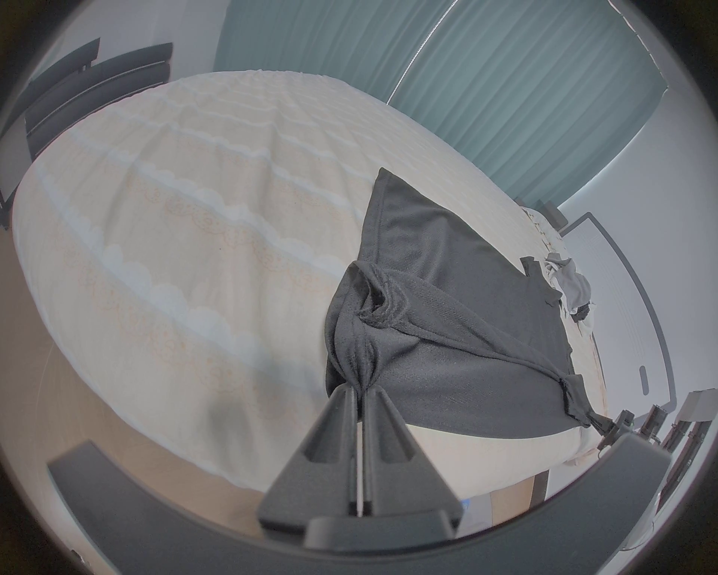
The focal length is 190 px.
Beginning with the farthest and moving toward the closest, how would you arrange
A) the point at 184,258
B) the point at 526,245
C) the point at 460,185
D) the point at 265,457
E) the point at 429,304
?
the point at 526,245 → the point at 460,185 → the point at 429,304 → the point at 184,258 → the point at 265,457

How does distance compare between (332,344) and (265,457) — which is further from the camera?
(332,344)

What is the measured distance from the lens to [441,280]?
186mm

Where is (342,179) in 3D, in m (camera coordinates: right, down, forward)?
(-0.017, -0.121, 0.203)

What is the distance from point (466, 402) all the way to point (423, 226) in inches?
7.48

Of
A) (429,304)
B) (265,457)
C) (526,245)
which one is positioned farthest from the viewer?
(526,245)

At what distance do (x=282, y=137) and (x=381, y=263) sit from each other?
0.690ft

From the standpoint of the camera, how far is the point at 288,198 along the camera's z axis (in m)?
0.155

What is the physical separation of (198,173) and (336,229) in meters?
0.132

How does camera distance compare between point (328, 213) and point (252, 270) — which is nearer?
point (252, 270)

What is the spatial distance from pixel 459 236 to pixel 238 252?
27.3 cm

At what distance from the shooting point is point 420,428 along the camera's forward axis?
117 millimetres

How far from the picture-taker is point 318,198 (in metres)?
0.171

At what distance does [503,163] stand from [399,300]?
180.6 centimetres

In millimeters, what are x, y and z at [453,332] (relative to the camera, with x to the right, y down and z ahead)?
(81, 38, 154)

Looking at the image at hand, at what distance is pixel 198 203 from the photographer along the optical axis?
0.111 meters

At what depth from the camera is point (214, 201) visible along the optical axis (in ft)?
0.389

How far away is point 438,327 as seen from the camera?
149mm

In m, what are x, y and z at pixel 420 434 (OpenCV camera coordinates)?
(0.045, 0.105, 0.116)

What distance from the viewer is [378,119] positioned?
0.467m

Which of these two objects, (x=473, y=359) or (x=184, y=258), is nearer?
(x=184, y=258)

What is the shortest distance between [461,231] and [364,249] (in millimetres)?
194

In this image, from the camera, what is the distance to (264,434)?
0.238 ft
